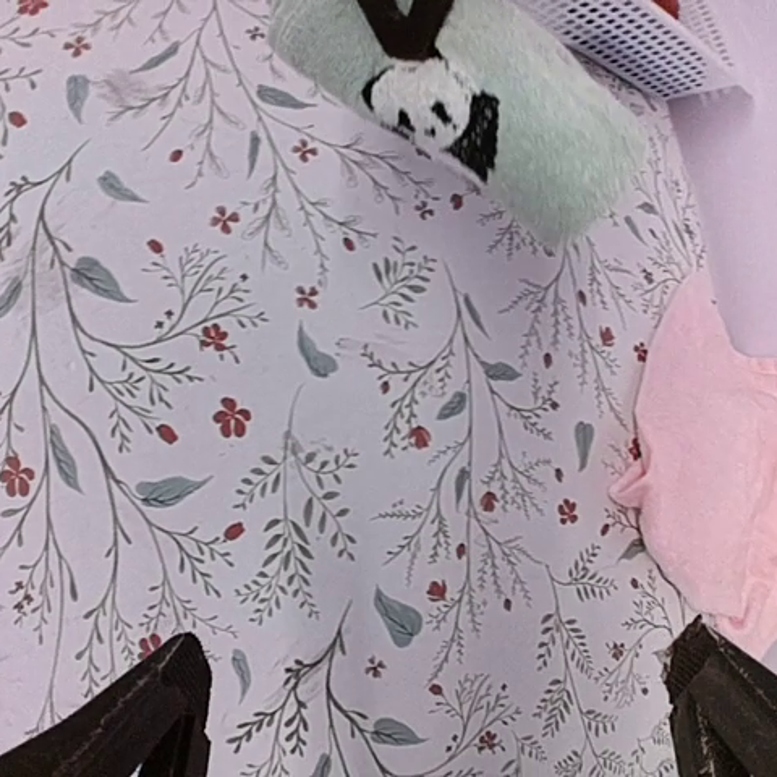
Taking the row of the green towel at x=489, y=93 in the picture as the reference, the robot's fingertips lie below it.
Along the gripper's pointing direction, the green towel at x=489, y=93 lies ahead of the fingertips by 115 millimeters.
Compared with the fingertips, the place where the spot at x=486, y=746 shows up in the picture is lower.
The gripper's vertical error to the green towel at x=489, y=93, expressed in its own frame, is 103 millimeters up.
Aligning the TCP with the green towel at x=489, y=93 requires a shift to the right.
